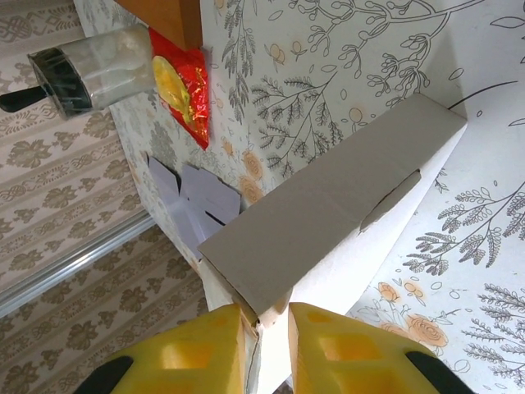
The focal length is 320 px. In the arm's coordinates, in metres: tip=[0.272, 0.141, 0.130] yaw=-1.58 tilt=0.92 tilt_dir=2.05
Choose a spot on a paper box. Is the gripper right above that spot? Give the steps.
Paper box: at (312, 244)
Where the gripper would land: (310, 281)
Gap right in the image ≈ -0.006 m
Gap up in the image ≈ 0.008 m
Image right, in the arm's axes = (cos(yaw), sin(yaw)) = (cos(-1.58), sin(-1.58)) = (-0.009, -1.000)
Image up, in the arm's axes = (-sin(yaw), cos(yaw)) = (1.000, -0.009)
Move = gap right × image right + gap up × image up = -0.006 × (-0.009, -1.000) + 0.008 × (1.000, -0.009) = (0.008, 0.006) m
Goal = tip + move = (0.272, 0.141) + (0.008, 0.006) = (0.280, 0.147) m
Length of the move = √(0.008² + 0.006²) = 0.010 m
Lined up (within 0.02 m)? 0.010 < 0.02, so yes
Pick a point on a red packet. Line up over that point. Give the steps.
Red packet: at (181, 75)
Where the gripper would land: (310, 281)
Gap right in the image ≈ -0.226 m
Gap up in the image ≈ -0.041 m (as if seen from straight overhead; perspective puts the point's pixel above the landing spot)
Image right, in the arm's axes = (cos(yaw), sin(yaw)) = (cos(-1.58), sin(-1.58)) = (-0.009, -1.000)
Image up, in the arm's axes = (-sin(yaw), cos(yaw)) = (1.000, -0.009)
Move = gap right × image right + gap up × image up = -0.226 × (-0.009, -1.000) + (-0.041) × (1.000, -0.009) = (-0.039, 0.226) m
Goal = tip + move = (0.272, 0.141) + (-0.039, 0.226) = (0.233, 0.367) m
Length of the move = √((-0.039)² + 0.226²) = 0.229 m
Lined up already (within 0.02 m)? 0.229 ≥ 0.02, so no
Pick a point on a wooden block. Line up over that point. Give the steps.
Wooden block: at (175, 18)
Where the gripper would land: (310, 281)
Gap right in the image ≈ -0.217 m
Gap up in the image ≈ 0.009 m
Image right, in the arm's axes = (cos(yaw), sin(yaw)) = (cos(-1.58), sin(-1.58)) = (-0.009, -1.000)
Image up, in the arm's axes = (-sin(yaw), cos(yaw)) = (1.000, -0.009)
Move = gap right × image right + gap up × image up = -0.217 × (-0.009, -1.000) + 0.009 × (1.000, -0.009) = (0.011, 0.217) m
Goal = tip + move = (0.272, 0.141) + (0.011, 0.217) = (0.283, 0.358) m
Length of the move = √(0.011² + 0.217²) = 0.217 m
Lined up already (within 0.02 m)? 0.217 ≥ 0.02, so no
